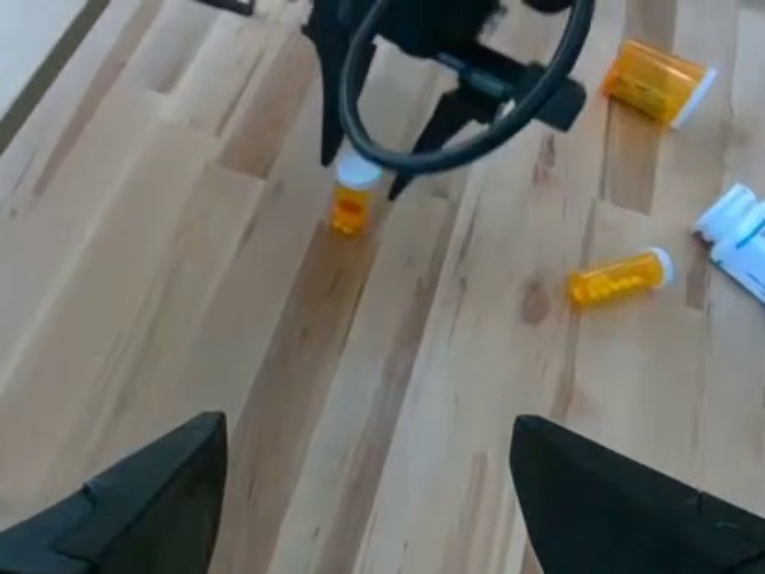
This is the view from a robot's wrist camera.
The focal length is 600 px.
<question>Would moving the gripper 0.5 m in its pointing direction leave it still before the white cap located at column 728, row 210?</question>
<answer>No</answer>
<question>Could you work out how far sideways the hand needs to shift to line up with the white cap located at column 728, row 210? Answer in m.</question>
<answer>0.257 m right</answer>
